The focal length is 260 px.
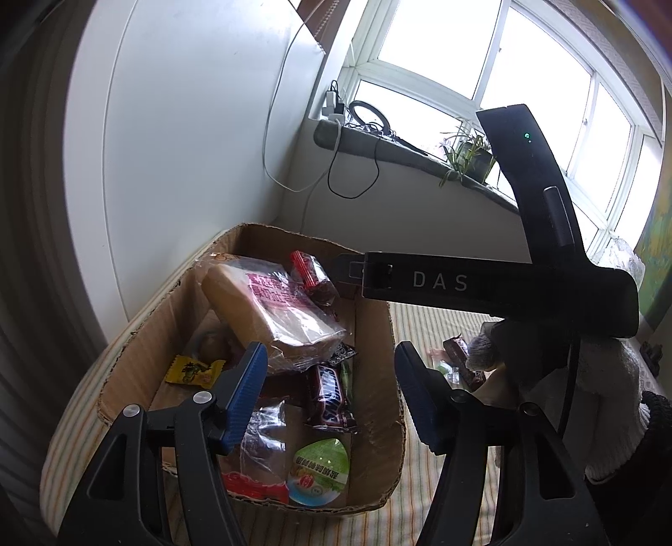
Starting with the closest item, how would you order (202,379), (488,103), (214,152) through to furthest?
(202,379) → (214,152) → (488,103)

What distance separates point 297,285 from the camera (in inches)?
9.37

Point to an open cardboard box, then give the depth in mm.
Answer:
[378,332], 218 mm

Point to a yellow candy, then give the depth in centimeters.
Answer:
(193, 370), 16.5 centimeters

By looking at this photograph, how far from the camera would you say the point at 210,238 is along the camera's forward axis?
35.6 centimetres

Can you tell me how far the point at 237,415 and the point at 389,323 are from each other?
15.6 cm

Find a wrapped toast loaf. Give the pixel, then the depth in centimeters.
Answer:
(269, 311), 17.8 centimeters

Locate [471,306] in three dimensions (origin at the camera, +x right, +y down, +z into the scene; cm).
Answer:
(5.2, 1.0, 8.6)

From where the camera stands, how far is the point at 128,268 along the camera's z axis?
0.184 metres

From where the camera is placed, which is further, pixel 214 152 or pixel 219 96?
pixel 214 152

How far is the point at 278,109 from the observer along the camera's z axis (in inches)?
16.17

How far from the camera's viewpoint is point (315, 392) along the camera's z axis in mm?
177

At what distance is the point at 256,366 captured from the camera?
0.099 metres

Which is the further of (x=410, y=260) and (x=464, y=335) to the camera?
(x=464, y=335)

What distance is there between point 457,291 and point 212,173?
1.049 feet

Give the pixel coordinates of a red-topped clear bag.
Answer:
(313, 277)

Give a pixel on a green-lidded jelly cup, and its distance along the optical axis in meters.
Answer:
(321, 471), 0.124 meters

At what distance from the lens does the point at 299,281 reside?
0.240 metres

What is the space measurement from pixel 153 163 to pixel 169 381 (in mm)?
183

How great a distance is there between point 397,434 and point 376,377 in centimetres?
5.9

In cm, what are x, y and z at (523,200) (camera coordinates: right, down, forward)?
(8.2, -3.4, 8.4)

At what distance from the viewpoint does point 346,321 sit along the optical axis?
28.1 cm
